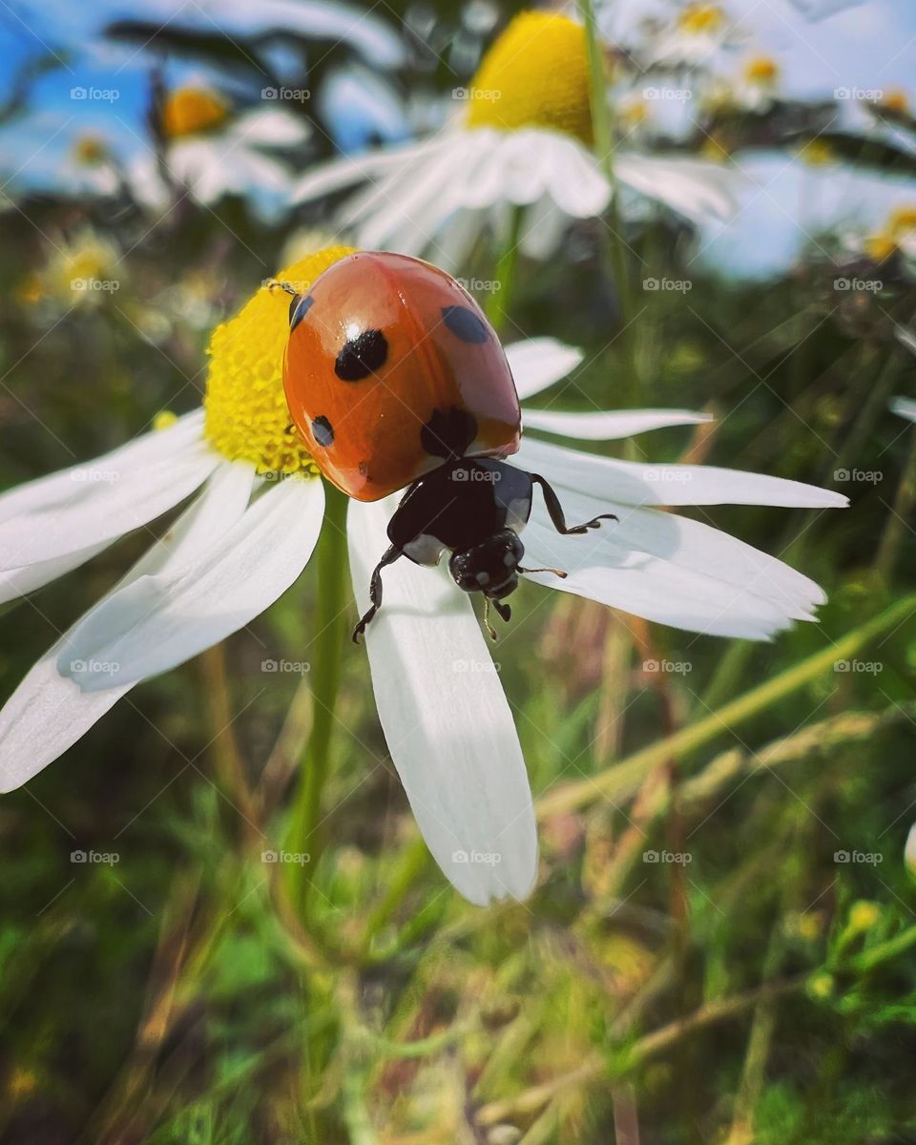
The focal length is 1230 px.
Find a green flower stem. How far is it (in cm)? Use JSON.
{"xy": [321, 693], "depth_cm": 3.1}
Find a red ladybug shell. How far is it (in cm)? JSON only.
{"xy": [395, 373], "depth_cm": 3.0}
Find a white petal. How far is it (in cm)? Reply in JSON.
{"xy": [445, 721], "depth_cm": 2.8}
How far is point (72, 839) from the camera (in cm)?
4.7
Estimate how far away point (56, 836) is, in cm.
4.6
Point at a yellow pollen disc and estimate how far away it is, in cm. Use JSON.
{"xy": [259, 374], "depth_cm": 3.2}
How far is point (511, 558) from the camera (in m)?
0.03
